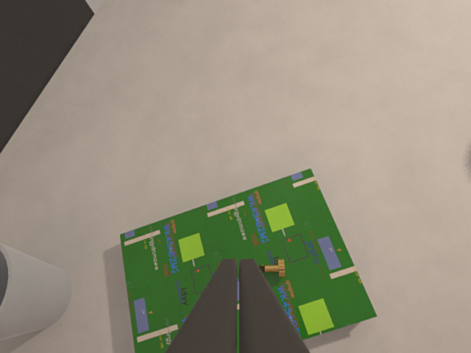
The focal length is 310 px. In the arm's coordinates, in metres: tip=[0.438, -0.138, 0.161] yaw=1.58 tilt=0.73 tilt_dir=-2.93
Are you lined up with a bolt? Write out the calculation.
Bolt: pixel (275, 268)
Going straight down, the gripper lands at: (267, 288)
Error right in the image ≈ 0.008 m
Error up in the image ≈ 0.014 m
Image right, in the arm's axes = (cos(yaw), sin(yaw)) = (cos(1.58), sin(1.58)) = (-0.009, 1.000)
Image up, in the arm's axes = (-sin(yaw), cos(yaw)) = (-1.000, -0.009)
Move = error right × image right + error up × image up = 0.008 × (-0.009, 1.000) + 0.014 × (-1.000, -0.009) = (-0.014, 0.008) m
Target = tip + move = (0.438, -0.138) + (-0.014, 0.008) = (0.424, -0.130) m
Length of the move = √((-0.014)² + 0.008²) = 0.016 m
Lined up (within 0.02 m)? 0.016 < 0.02, so yes
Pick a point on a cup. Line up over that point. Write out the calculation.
Cup: pixel (29, 293)
Going straight down, the gripper lands at: (267, 288)
Error right in the image ≈ -0.178 m
Error up in the image ≈ -0.005 m
Image right, in the arm's axes = (cos(yaw), sin(yaw)) = (cos(1.58), sin(1.58)) = (-0.009, 1.000)
Image up, in the arm's axes = (-sin(yaw), cos(yaw)) = (-1.000, -0.009)
Move = error right × image right + error up × image up = -0.178 × (-0.009, 1.000) + (-0.005) × (-1.000, -0.009) = (0.007, -0.178) m
Target = tip + move = (0.438, -0.138) + (0.007, -0.178) = (0.445, -0.316) m
Length of the move = √(0.007² + (-0.178)²) = 0.178 m
Lined up to begin with (within 0.02 m)? 0.178 ≥ 0.02, so no
